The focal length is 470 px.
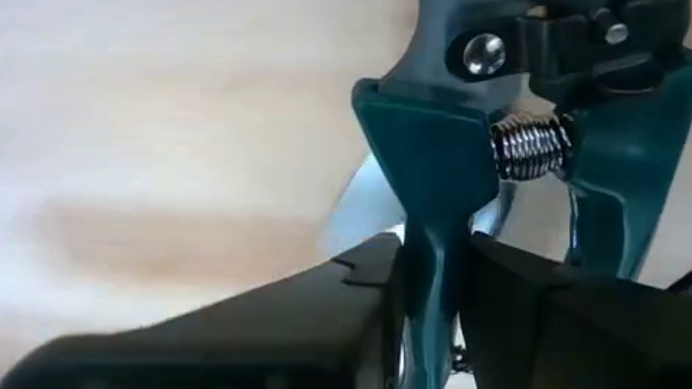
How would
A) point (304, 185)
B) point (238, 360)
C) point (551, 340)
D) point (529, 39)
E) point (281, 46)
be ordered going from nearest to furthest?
point (238, 360) < point (551, 340) < point (529, 39) < point (281, 46) < point (304, 185)

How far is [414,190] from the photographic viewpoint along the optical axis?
0.09 meters

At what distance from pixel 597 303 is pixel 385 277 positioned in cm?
2.8

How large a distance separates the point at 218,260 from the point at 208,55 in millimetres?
78

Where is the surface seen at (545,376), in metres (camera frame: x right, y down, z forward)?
(0.028, 0.026, 0.065)

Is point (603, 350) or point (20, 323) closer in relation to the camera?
point (603, 350)

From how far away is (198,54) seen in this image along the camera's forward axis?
0.14 meters

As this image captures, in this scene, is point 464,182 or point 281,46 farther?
point 281,46

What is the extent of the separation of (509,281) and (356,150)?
0.231 ft

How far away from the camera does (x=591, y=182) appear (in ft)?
0.30

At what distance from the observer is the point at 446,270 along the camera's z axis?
0.318 feet

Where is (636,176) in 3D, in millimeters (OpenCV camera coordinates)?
(60, -4, 92)

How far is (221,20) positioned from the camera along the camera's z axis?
0.417ft

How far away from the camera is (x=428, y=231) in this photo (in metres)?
0.10

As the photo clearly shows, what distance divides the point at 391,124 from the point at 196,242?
0.369 feet

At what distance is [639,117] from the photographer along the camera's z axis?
87 millimetres

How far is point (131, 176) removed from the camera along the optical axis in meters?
0.17

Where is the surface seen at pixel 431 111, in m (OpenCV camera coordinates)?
(0.017, -0.016, 0.089)

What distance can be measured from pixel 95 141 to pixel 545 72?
0.15 metres

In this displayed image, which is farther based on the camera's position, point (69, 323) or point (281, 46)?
point (69, 323)

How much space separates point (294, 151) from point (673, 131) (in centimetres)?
9.8

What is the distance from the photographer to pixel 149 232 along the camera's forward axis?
18.3 cm

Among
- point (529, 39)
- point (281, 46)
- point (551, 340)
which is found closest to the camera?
point (551, 340)
